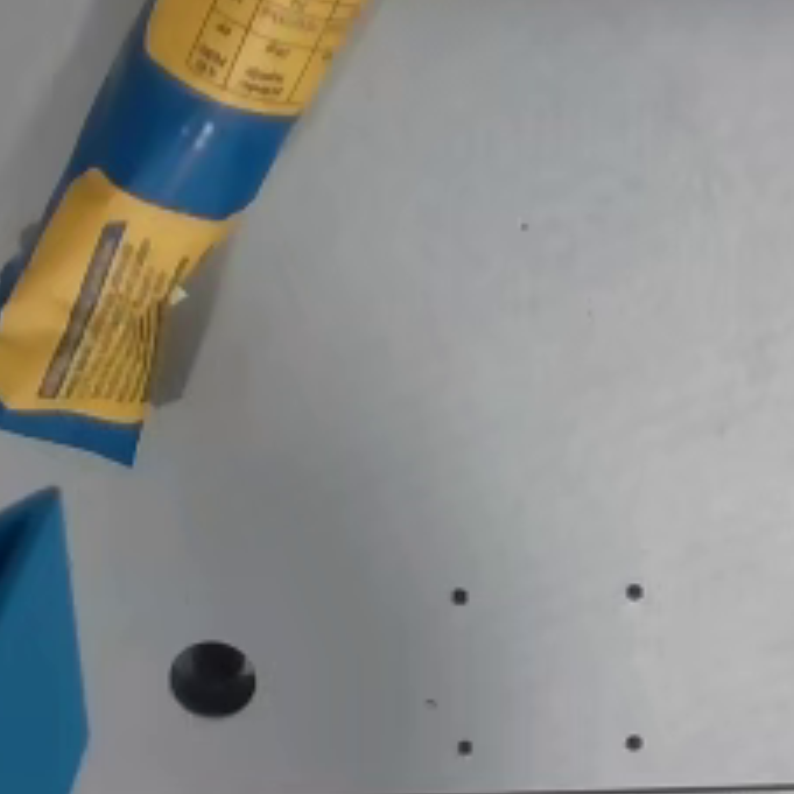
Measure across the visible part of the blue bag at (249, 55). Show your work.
Real span ≈ 3.1 cm
Endpoints: (150, 4), (318, 91)
Span in pixels = √((318 − 150)² + (91 − 4)²) = 189 px
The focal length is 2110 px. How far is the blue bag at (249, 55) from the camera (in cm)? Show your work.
Depth = focal length × real span / span in pixels = 2110 × 3.1 / 189 = 34.6 cm
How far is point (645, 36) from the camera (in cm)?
39.0
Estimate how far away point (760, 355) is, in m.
0.419
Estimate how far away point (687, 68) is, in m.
0.392
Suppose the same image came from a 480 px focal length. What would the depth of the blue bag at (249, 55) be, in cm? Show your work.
Depth = focal length × real span / span in pixels = 480 × 3.1 / 189 = 7.9 cm
